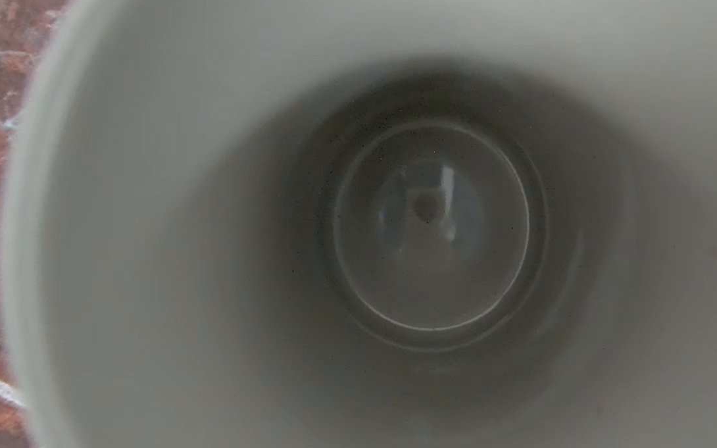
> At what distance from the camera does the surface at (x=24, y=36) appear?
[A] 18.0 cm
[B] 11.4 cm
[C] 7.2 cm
A
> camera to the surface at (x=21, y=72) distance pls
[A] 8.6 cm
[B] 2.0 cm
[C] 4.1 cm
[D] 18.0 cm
D
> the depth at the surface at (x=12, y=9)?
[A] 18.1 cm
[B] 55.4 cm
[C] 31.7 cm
A
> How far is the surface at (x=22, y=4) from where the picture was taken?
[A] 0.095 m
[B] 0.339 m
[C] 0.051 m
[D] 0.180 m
D
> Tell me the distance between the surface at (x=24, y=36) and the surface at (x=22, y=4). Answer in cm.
1.0 cm
